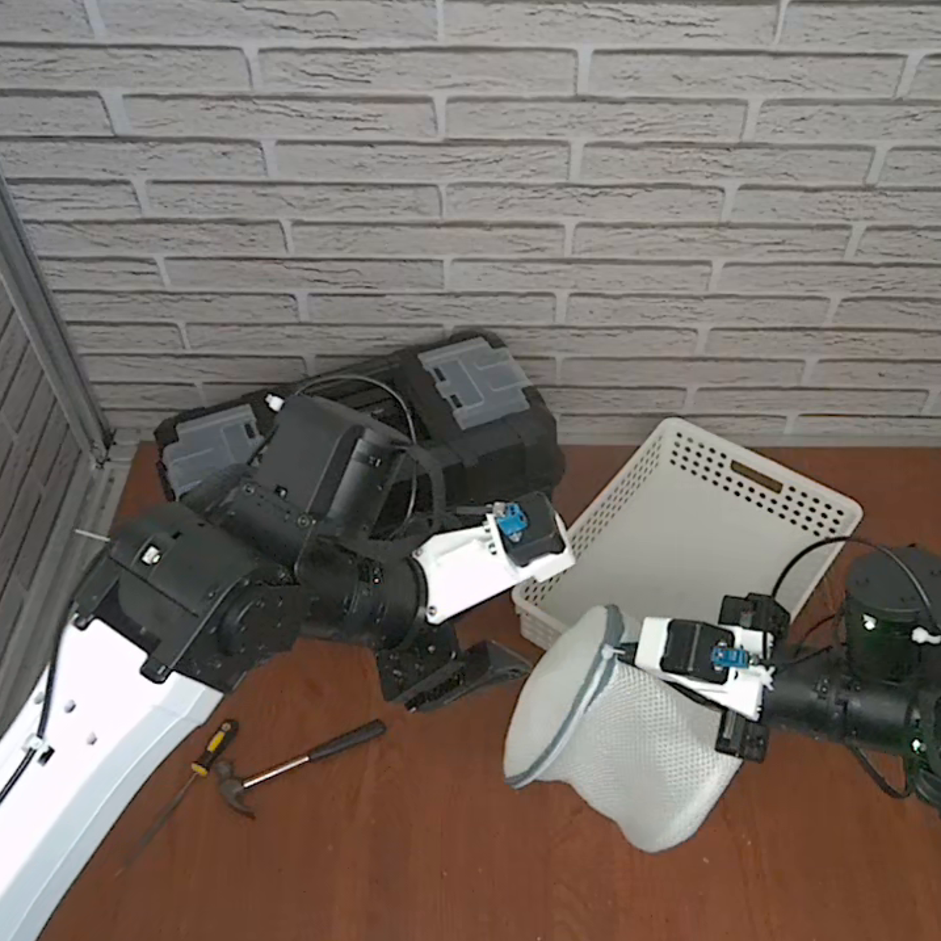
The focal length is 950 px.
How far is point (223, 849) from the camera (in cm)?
89.7
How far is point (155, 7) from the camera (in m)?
0.859
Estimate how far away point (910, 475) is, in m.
1.216
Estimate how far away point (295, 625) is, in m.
0.467
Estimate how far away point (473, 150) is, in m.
0.969
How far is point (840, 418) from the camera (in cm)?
124.8
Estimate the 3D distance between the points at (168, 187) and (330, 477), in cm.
68.3
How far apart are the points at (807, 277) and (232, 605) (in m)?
0.872
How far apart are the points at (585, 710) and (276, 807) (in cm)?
41.2
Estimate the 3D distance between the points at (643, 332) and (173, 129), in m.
0.560
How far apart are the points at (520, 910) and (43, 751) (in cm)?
56.2
